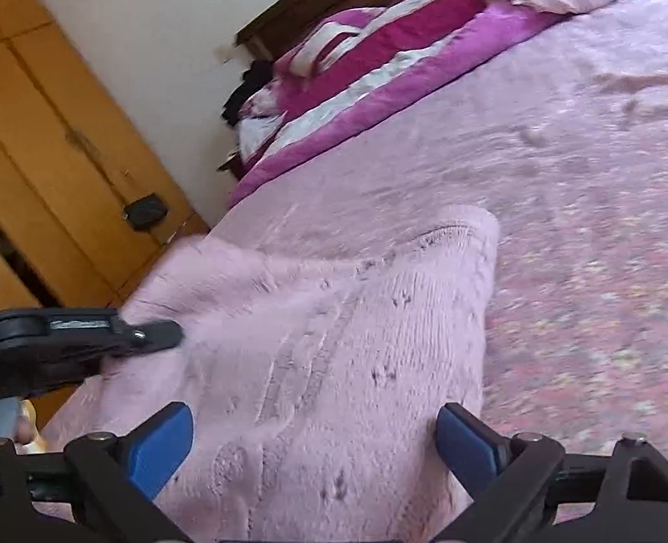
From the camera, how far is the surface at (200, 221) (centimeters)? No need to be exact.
267 centimeters.
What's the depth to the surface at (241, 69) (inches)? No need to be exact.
84 inches.
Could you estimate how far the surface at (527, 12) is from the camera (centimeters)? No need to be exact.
87 centimeters.
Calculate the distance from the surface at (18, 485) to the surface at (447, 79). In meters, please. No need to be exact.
1.08 meters.
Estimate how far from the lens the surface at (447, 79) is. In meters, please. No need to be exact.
0.99 meters.
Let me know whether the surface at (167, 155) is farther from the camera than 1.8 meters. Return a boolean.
True
